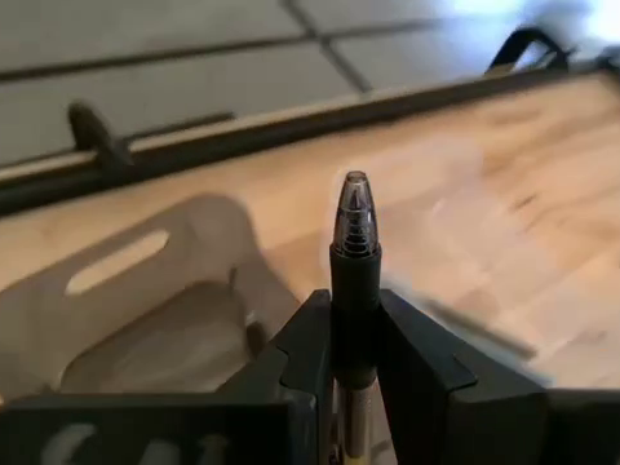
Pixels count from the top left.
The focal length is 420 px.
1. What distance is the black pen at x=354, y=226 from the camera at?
0.084 m
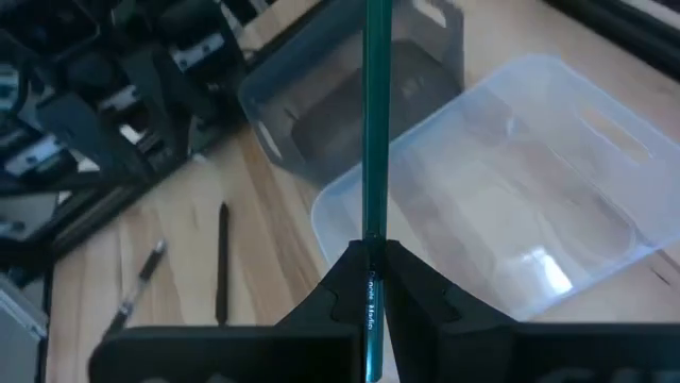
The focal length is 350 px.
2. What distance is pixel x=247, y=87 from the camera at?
0.378 m
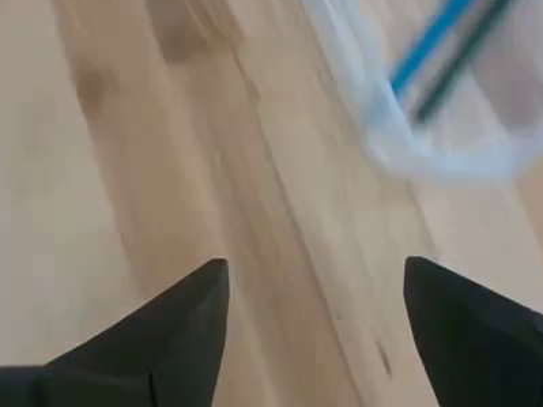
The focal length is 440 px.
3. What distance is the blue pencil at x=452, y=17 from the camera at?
0.196 m
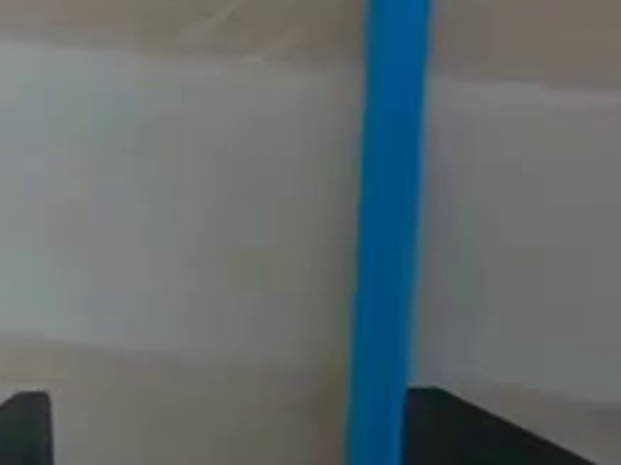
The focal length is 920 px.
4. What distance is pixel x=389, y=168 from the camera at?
0.128 m
